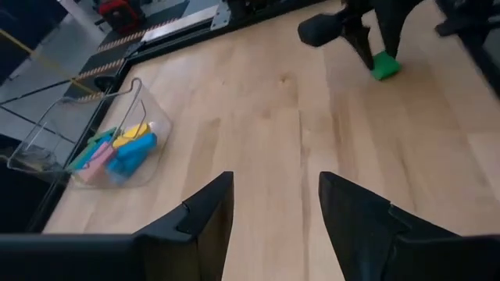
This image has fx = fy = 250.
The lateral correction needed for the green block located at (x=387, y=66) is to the right.
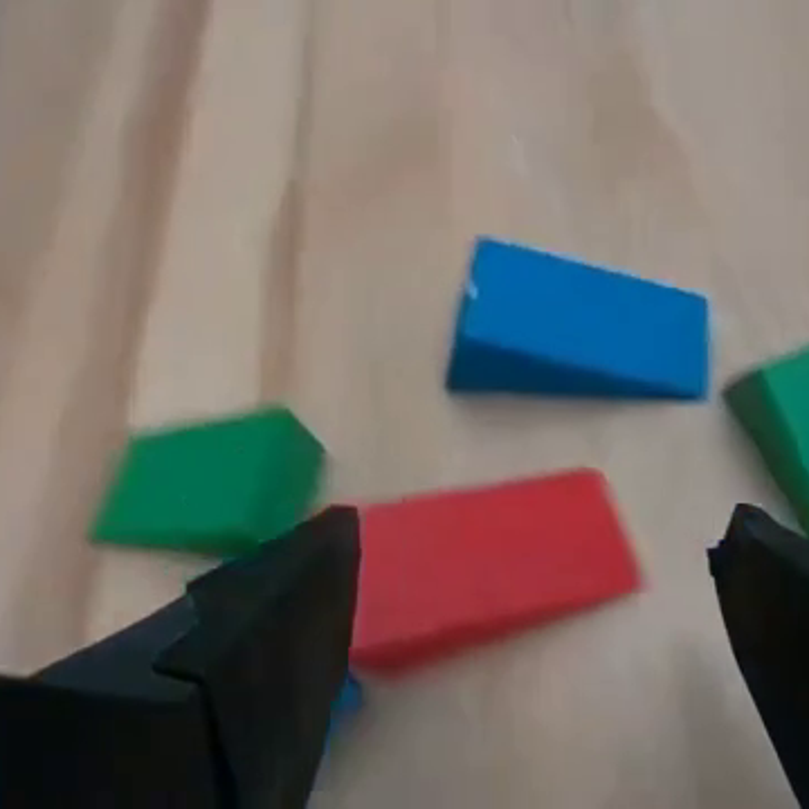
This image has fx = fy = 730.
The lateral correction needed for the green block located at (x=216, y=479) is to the left.
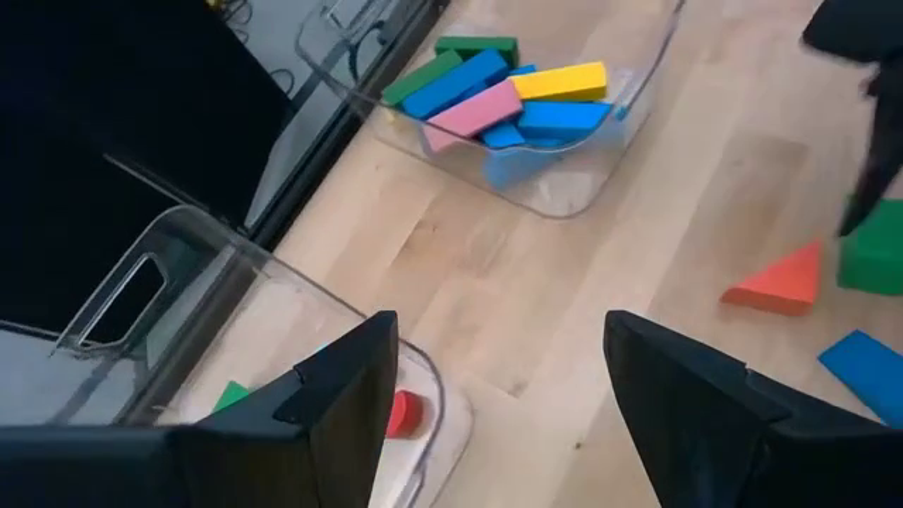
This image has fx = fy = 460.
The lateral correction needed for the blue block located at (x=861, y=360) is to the right.
